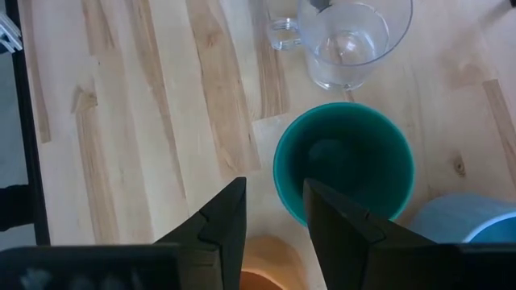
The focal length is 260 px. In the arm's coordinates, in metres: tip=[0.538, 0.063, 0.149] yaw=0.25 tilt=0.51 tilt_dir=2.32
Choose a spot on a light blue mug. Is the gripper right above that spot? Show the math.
Light blue mug: at (476, 221)
Going straight down, the gripper lands at: (308, 175)
Offset right in the picture ~ 0.102 m
Offset up in the picture ~ -0.024 m
Picture right, in the arm's axes = (cos(yaw), sin(yaw)) = (cos(0.25), sin(0.25)) = (0.969, 0.247)
Picture up, in the arm's axes = (-sin(yaw), cos(yaw)) = (-0.247, 0.969)
Move = offset right * picture right + offset up * picture up = 0.102 * (0.969, 0.247) + (-0.024) * (-0.247, 0.969) = (0.105, 0.002) m
Target = tip + move = (0.538, 0.063) + (0.105, 0.002) = (0.643, 0.065) m
Length of the move = sqrt(0.105**2 + 0.002**2) = 0.105 m
Lined up (within 0.02 m)? 0.105 >= 0.02, so no
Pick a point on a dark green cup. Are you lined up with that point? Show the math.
Dark green cup: at (346, 164)
Going straight down, the gripper lands at: (308, 175)
Offset right in the picture ~ 0.035 m
Offset up in the picture ~ 0.011 m
Picture right, in the arm's axes = (cos(yaw), sin(yaw)) = (cos(0.25), sin(0.25)) = (0.969, 0.247)
Picture up, in the arm's axes = (-sin(yaw), cos(yaw)) = (-0.247, 0.969)
Move = offset right * picture right + offset up * picture up = 0.035 * (0.969, 0.247) + 0.011 * (-0.247, 0.969) = (0.031, 0.019) m
Target = tip + move = (0.538, 0.063) + (0.031, 0.019) = (0.569, 0.082) m
Length of the move = sqrt(0.031**2 + 0.019**2) = 0.036 m
Lined up (within 0.02 m)? 0.036 >= 0.02, so no
